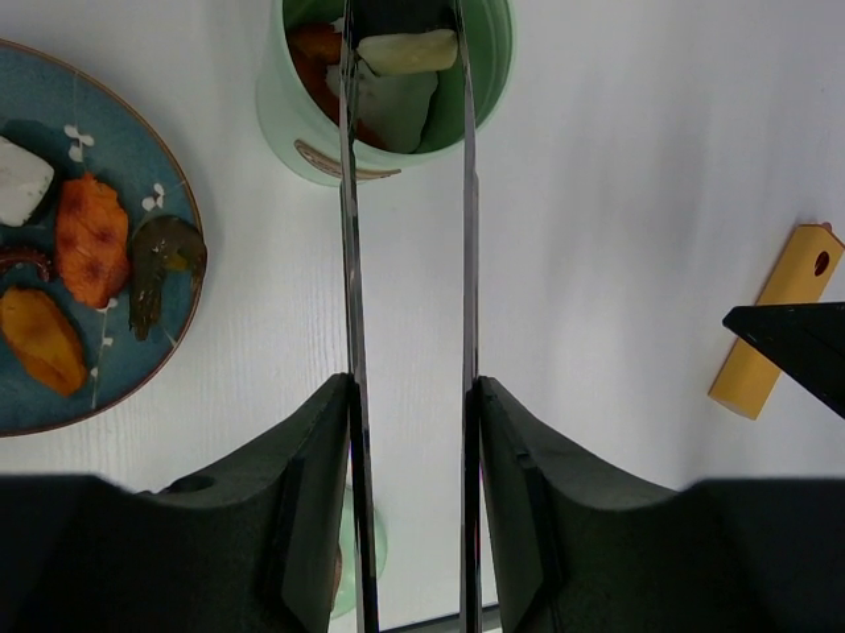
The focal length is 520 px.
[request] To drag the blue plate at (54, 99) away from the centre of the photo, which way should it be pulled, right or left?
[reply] left
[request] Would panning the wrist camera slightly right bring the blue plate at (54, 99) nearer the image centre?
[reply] no
